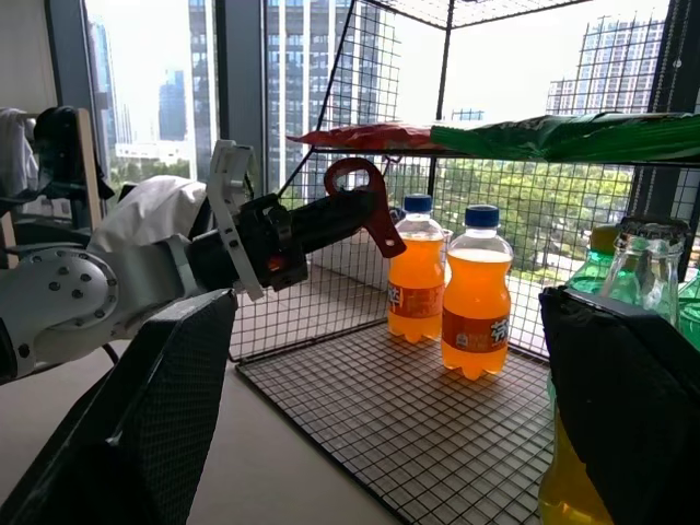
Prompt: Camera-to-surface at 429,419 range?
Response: 32.3 centimetres from the camera.

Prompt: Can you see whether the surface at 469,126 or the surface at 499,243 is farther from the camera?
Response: the surface at 499,243

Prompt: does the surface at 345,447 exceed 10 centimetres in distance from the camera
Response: Yes.

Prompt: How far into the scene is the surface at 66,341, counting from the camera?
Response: Looks like 22.7 centimetres.

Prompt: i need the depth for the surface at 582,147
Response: The camera is 18.8 centimetres from the surface at 582,147.

